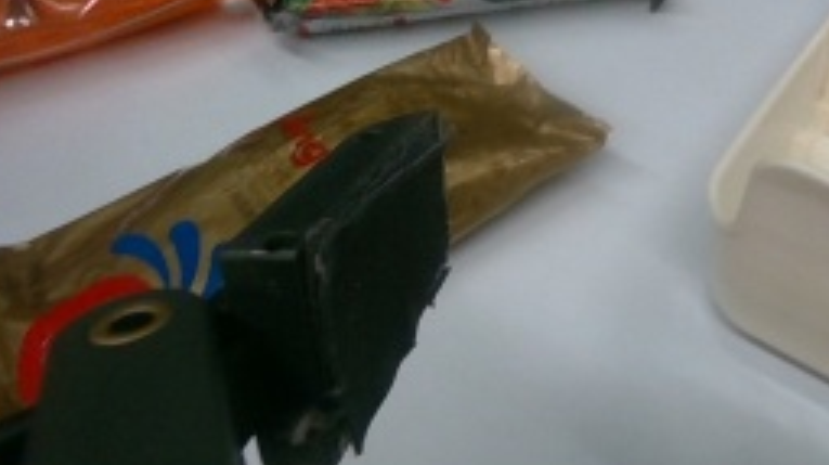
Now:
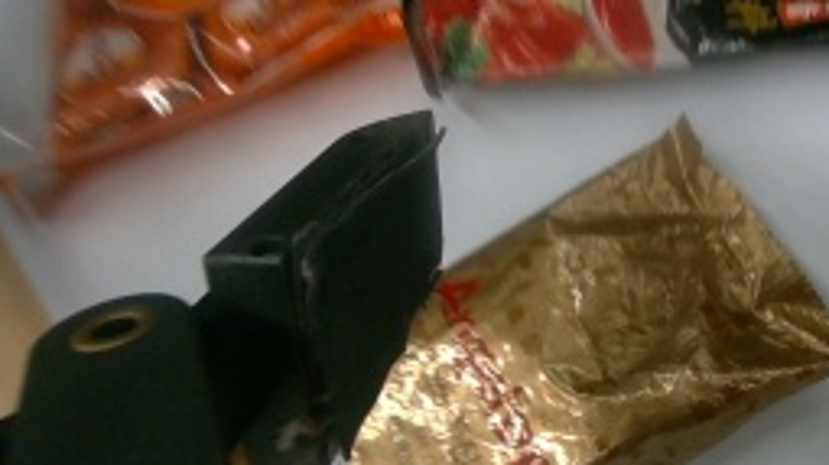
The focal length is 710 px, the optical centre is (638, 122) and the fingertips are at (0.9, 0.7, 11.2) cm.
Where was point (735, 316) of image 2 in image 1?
[519, 131]
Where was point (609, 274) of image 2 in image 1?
[422, 103]
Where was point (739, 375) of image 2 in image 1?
[522, 154]
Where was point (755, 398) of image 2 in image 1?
[535, 166]
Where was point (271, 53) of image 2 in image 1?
[106, 4]
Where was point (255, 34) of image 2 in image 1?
out of view
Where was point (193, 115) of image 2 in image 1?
[14, 61]
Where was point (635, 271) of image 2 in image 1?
[442, 104]
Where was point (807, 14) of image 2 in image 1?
out of view
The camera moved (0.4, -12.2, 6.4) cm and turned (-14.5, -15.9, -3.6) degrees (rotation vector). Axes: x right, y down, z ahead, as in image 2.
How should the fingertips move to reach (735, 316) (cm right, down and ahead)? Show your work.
In image 1: (519, 131)
Lens distortion: small
With the camera's turn undone = (519, 131) rotated by (14.5, 15.9, 3.6) degrees = (723, -54)
Shift in y = -54 - 316 = -370 px
Pixels from centre = -54 - 122 = -176 px
Depth = (focal length * move down - pixels from centre * move ahead) / shift = (710 * (-12.2) - (-176) * 6.4) / (-370) = (-8662 - (-1126.4)) / (-370) = -7535.6 / (-370) = 20.4 cm
Right of the camera = (x - centre x) * depth / focal length = (735 - 638) * 20.4 / 710 = 2.8 cm
Down from the camera = (y - centre y) * depth / focal length = (316 - 122) * 20.4 / 710 = 5.6 cm
From the fingertips = (right, down, depth) - fingertips = (2.8, 5.6, 20.4) - (0.9, 0.7, 11.2) = (1.9, 4.9, 9.2) cm
Between the fingers? no
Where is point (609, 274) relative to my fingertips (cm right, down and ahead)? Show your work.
In image 1: (422, 103)
Lens distortion: small
With the camera's turn undone = (422, 103) rotated by (14.5, 15.9, 3.6) degrees = (629, -86)
Shift in y = -86 - 274 = -360 px
Pixels from centre = -86 - 122 = -208 px
Depth = (focal length * move down - pixels from centre * move ahead) / shift = (710 * (-12.2) - (-208) * 6.4) / (-360) = (-8662 - (-1331.2)) / (-360) = -7330.8 / (-360) = 20.4 cm
Right of the camera = (x - centre x) * depth / focal length = (609 - 638) * 20.4 / 710 = -0.8 cm
Down from the camera = (y - centre y) * depth / focal length = (274 - 122) * 20.4 / 710 = 4.4 cm
From the fingertips = (right, down, depth) - fingertips = (-0.8, 4.4, 20.4) - (0.9, 0.7, 11.2) = (-1.7, 3.7, 9.2) cm
Between the fingers? no
